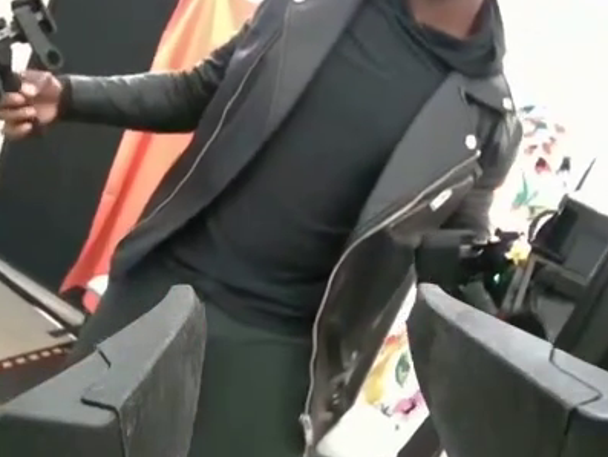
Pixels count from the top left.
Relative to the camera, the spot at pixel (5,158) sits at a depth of 2.652 meters.
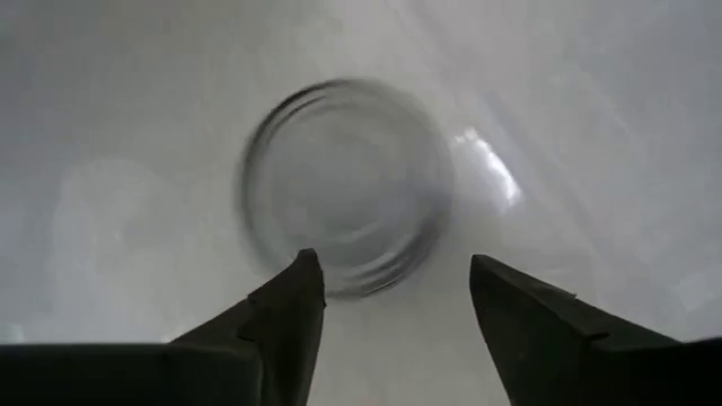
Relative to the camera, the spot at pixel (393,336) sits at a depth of 0.167 meters.
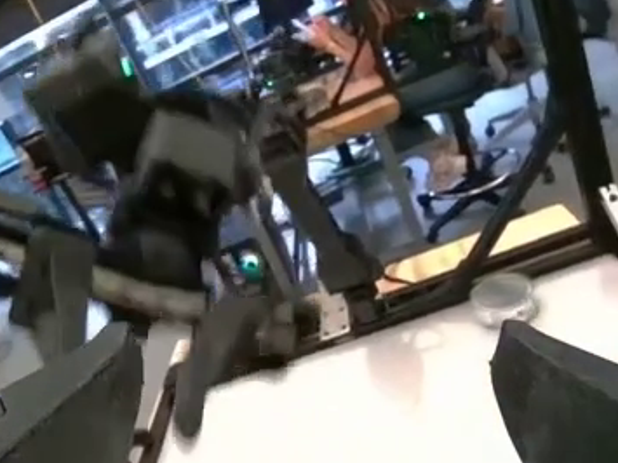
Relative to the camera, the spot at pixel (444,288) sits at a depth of 0.876 meters.
